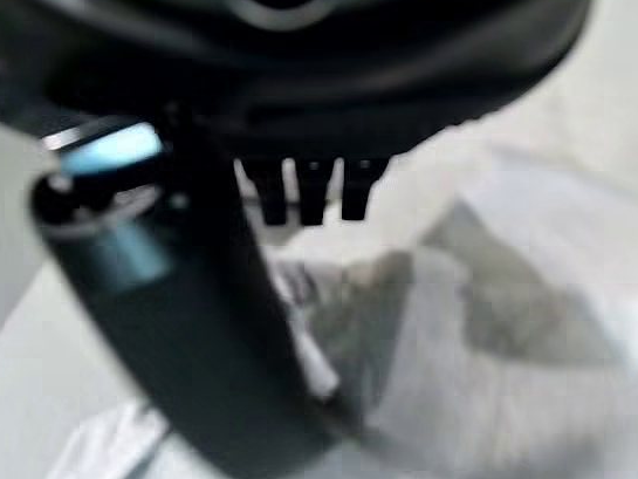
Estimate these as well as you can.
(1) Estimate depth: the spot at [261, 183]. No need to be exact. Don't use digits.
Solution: twelve centimetres
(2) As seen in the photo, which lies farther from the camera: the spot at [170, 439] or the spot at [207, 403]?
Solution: the spot at [170, 439]
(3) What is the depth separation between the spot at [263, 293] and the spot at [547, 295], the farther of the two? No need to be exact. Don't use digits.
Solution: eight centimetres
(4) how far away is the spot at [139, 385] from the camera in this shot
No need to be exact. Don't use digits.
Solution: seven centimetres
